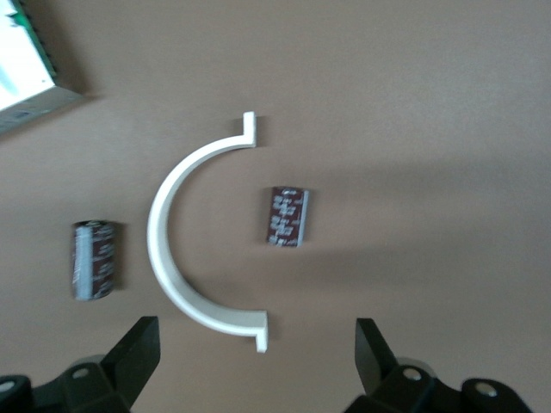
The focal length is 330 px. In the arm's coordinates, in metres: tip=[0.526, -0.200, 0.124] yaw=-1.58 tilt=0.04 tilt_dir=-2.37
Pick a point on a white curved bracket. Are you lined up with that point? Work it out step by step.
White curved bracket: pixel (220, 318)
Going straight down, the gripper lands at: (262, 262)
Offset right in the image: about -0.037 m
Offset up in the image: about -0.044 m
Image right, in the arm's axes = (cos(yaw), sin(yaw)) = (cos(-1.58), sin(-1.58)) = (-0.009, -1.000)
Image up, in the arm's axes = (-sin(yaw), cos(yaw)) = (1.000, -0.009)
Move = offset right * image right + offset up * image up = -0.037 * (-0.009, -1.000) + (-0.044) * (1.000, -0.009) = (-0.044, 0.037) m
Target = tip + move = (0.526, -0.200) + (-0.044, 0.037) = (0.482, -0.163) m
Distance to move = sqrt((-0.044)^2 + 0.037^2) = 0.057 m
Lined up (within 0.02 m)? 0.057 >= 0.02, so no
